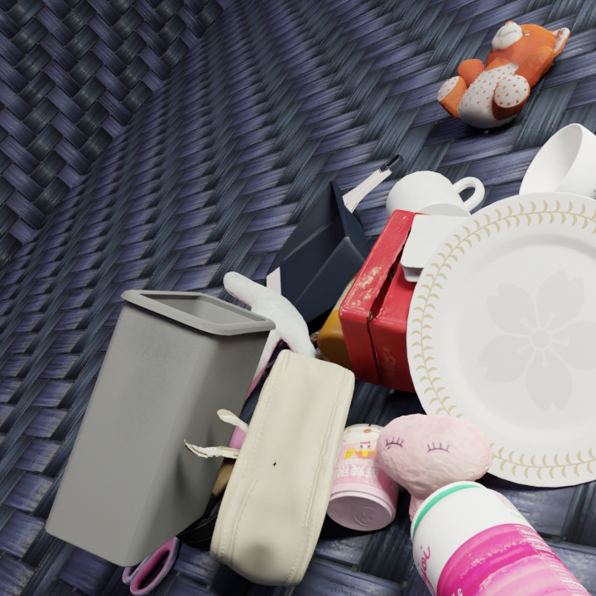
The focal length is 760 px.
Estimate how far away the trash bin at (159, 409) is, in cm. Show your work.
Edge pixels: (208, 294), (107, 561)
Real span across the line of sight ≈ 27.2 cm
Apparent span = √((208 - 107)² + (561 - 294)²) = 285 px
Depth = focal length × real span / apparent span = 760 × 27.2 / 285 = 72.5 cm
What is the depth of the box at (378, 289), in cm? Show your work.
Edge pixels: (395, 210), (393, 389)
Real span across the line of sight ≈ 18.5 cm
Apparent span = √((395 - 393)² + (389 - 210)²) = 179 px
Depth = focal length × real span / apparent span = 760 × 18.5 / 179 = 78.5 cm
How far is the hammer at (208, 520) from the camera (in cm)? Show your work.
Edge pixels: (271, 366), (180, 541)
Real span across the line of sight ≈ 22.8 cm
Apparent span = √((271 - 180)² + (541 - 366)²) = 197 px
Depth = focal length × real span / apparent span = 760 × 22.8 / 197 = 88.0 cm
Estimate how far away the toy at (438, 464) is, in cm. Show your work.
Edge pixels: (390, 477), (475, 427)
Real span across the line of sight ≈ 8.4 cm
Apparent span = √((475 - 390)² + (477 - 427)²) = 99 px
Depth = focal length × real span / apparent span = 760 × 8.4 / 99 = 64.5 cm
